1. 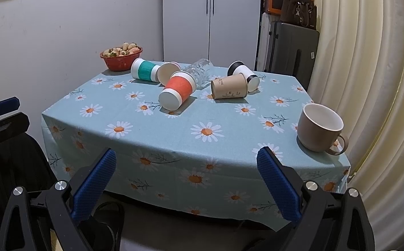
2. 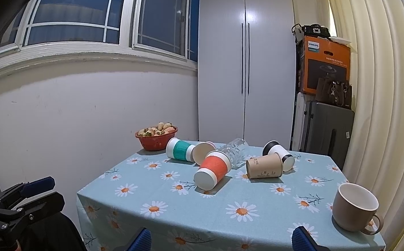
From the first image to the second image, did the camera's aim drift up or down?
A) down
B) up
B)
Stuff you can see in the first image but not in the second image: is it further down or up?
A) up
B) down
B)
